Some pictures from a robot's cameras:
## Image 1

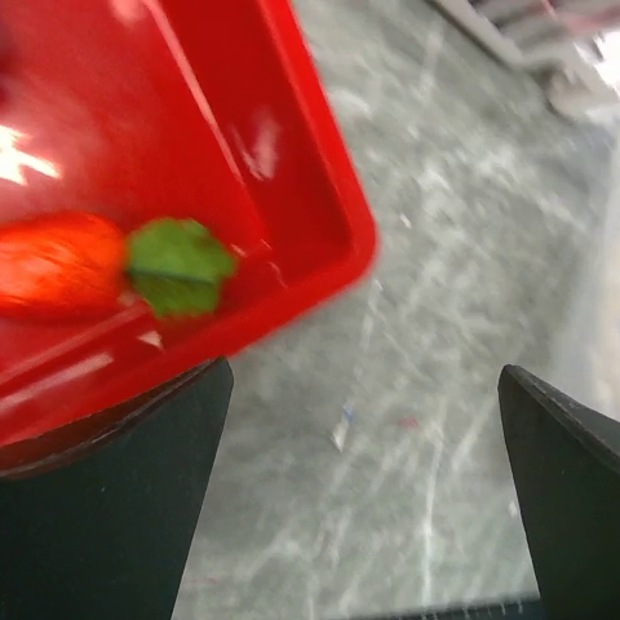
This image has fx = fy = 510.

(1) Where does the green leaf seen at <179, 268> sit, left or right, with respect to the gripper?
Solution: left
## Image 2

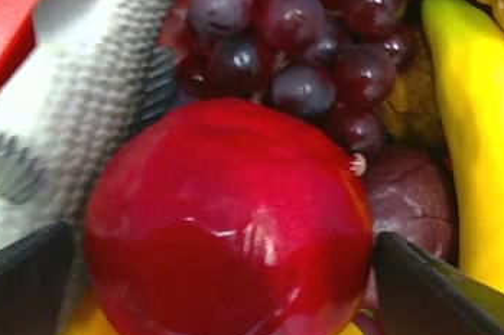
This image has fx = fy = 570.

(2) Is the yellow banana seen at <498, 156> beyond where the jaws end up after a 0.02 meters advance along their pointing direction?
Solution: yes
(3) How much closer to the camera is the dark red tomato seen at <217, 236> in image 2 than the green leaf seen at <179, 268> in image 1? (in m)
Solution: 0.087 meters
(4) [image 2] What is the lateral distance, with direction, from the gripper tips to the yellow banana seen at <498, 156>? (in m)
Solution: right by 0.082 meters
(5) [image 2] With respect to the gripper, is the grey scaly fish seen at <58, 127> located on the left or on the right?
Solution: left
